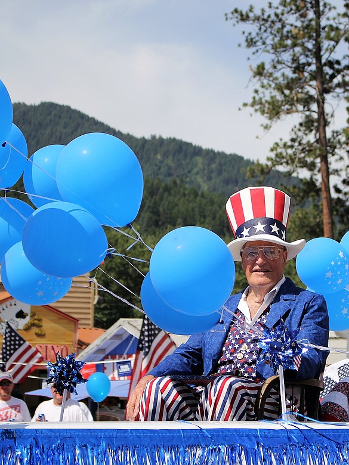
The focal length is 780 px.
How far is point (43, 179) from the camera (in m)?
4.383
